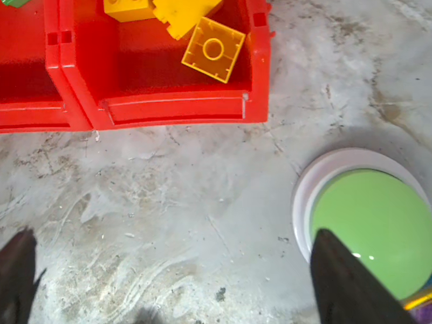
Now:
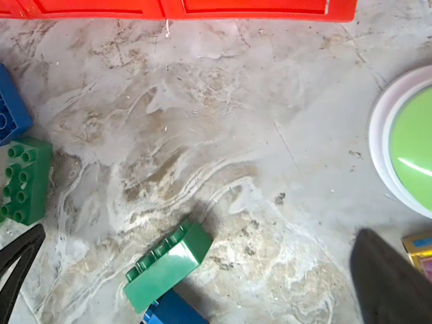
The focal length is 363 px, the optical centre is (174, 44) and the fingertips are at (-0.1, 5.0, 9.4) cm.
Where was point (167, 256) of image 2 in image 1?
out of view
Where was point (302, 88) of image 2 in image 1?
[231, 181]
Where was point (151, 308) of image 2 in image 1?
out of view
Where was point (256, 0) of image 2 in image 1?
[180, 109]
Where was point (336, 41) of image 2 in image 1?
[256, 133]
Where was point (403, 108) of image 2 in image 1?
[320, 196]
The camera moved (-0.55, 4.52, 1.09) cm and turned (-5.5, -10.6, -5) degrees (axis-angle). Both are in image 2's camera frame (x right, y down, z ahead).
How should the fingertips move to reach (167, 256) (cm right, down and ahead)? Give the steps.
Same point in image 1: out of view, so can't triangulate
Estimated depth ≈ 25.1 cm
Right of the camera ≈ -0.5 cm
Down from the camera ≈ 13.7 cm
From the fingertips = (right, down, depth) - fingertips = (-0.5, 13.7, 25.1) - (-0.1, 5.0, 9.4) = (-0.4, 8.7, 15.7) cm
Is that point where the fingertips would close? no
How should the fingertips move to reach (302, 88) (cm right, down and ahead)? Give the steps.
Same point in image 1: (231, 181)
Lens distortion: small, but non-square pixels can throw off triangulation
Estimated depth ≈ 25.2 cm
Right of the camera ≈ 8.9 cm
Down from the camera ≈ 2.9 cm
From the fingertips = (right, down, depth) - fingertips = (8.9, 2.9, 25.2) - (-0.1, 5.0, 9.4) = (9.0, -2.1, 15.8) cm
Is that point where the fingertips would close? no
